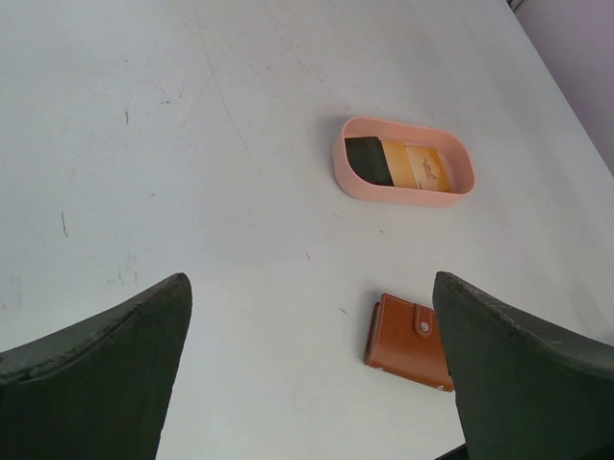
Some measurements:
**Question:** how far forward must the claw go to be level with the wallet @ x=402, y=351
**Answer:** 3.7 inches.

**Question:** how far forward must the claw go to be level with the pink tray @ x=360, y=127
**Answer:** 14.1 inches.

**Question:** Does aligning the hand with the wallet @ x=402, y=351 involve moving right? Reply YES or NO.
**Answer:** YES

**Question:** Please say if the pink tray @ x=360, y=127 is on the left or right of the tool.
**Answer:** Easy: right.

